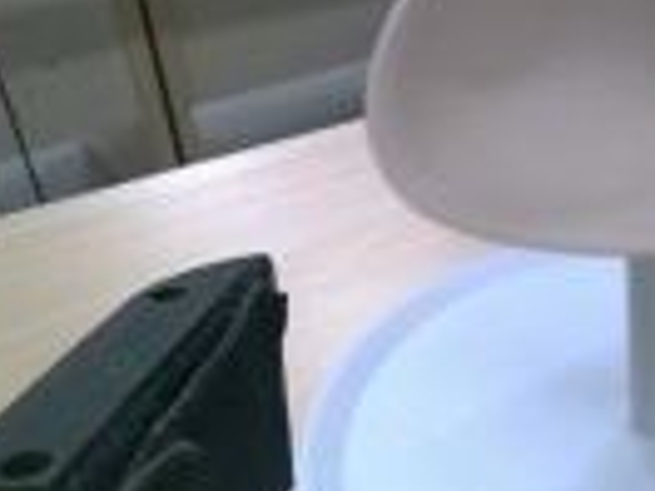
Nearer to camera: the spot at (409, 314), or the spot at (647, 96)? spot at (647, 96)
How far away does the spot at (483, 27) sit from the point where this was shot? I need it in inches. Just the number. 7.4
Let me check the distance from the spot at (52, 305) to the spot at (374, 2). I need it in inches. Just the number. 50.6
